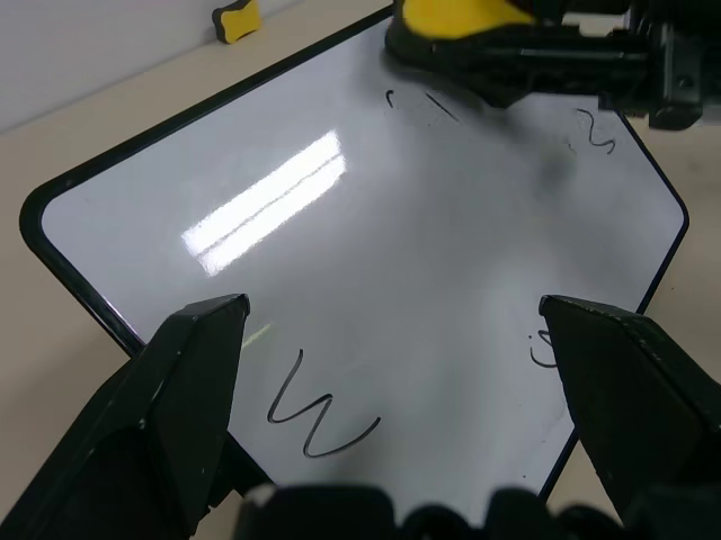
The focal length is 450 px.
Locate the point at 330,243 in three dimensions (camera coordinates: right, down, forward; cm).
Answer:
(-1.0, -1.0, 15.4)

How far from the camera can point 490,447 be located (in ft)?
0.539

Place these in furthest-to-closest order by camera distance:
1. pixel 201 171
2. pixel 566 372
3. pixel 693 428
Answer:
1. pixel 201 171
2. pixel 566 372
3. pixel 693 428

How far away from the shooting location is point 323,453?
0.136m

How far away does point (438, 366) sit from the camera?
163 millimetres

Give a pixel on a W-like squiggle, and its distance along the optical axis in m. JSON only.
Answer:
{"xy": [321, 417], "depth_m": 0.139}

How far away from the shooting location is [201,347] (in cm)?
7.6

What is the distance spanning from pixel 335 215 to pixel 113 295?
7.4 cm

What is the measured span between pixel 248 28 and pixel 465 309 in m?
0.312

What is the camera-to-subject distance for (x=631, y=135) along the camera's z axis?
0.828ft

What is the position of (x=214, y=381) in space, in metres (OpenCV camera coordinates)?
(-0.027, 0.020, 0.082)

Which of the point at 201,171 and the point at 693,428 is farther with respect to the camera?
the point at 201,171

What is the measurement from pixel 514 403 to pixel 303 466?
0.088m

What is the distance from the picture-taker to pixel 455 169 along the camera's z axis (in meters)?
0.186

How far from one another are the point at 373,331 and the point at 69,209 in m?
0.096

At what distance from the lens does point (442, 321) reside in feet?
0.552

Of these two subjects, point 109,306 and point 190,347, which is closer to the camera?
point 190,347

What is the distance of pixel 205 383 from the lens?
0.253ft
